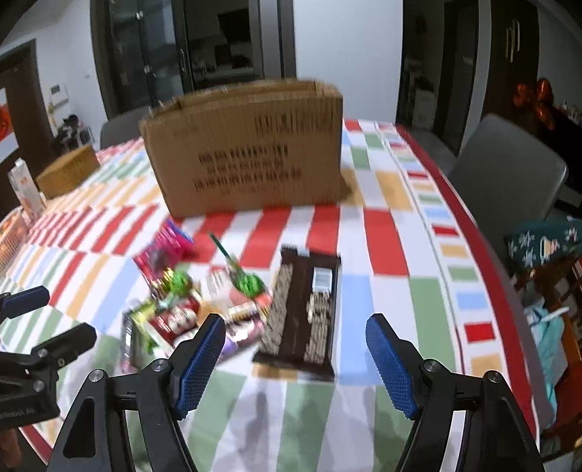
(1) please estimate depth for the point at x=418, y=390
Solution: I'd say 59 mm.
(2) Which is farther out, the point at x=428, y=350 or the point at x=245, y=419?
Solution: The point at x=428, y=350 is the more distant one.
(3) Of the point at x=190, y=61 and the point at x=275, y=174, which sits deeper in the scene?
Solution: That's the point at x=190, y=61.
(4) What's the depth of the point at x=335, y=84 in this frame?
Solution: Estimated at 1166 mm.
